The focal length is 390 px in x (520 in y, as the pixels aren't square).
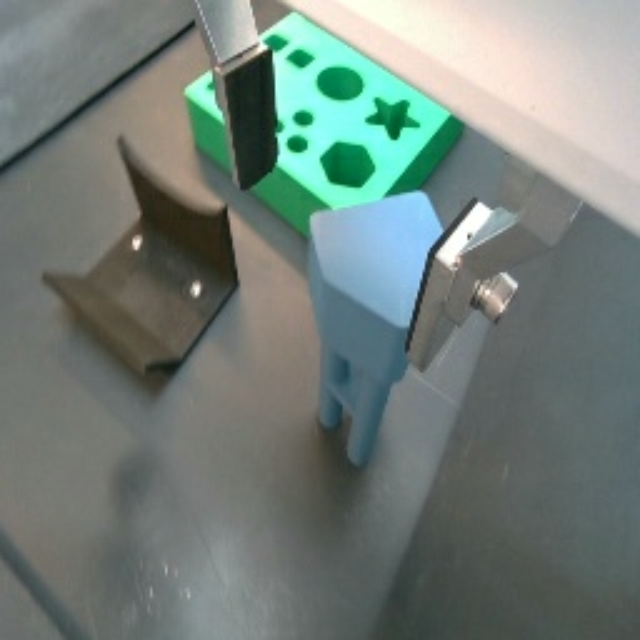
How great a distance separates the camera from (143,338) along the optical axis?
31.3 cm

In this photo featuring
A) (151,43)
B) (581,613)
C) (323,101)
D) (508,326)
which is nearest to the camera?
(581,613)

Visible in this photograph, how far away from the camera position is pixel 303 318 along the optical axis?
348 mm

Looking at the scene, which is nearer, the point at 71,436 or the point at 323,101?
the point at 71,436

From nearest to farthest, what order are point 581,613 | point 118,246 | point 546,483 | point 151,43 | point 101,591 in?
point 581,613 < point 546,483 < point 101,591 < point 118,246 < point 151,43

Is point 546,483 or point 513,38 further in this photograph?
point 546,483

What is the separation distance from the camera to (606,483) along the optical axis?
0.202 m

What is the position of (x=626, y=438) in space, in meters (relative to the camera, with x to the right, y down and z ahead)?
(0.169, 0.048, 0.209)

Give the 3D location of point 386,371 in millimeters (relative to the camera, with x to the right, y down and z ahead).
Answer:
(36, 19, 190)

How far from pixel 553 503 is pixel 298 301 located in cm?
22.2

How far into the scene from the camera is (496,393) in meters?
0.290

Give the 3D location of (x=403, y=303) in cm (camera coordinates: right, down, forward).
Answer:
(4.0, -0.5, 17.1)

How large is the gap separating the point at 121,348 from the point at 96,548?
0.343 ft

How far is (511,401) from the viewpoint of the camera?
0.276 m

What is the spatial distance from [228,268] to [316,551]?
0.188 metres

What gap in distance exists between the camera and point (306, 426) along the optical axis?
30.5 cm

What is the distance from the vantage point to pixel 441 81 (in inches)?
2.96

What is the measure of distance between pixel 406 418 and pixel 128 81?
1.529ft

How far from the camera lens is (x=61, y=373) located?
12.58 inches

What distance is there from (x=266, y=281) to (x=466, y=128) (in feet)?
0.968

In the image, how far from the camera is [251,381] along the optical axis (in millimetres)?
320

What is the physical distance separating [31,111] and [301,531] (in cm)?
45.3

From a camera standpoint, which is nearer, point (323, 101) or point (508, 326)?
point (508, 326)
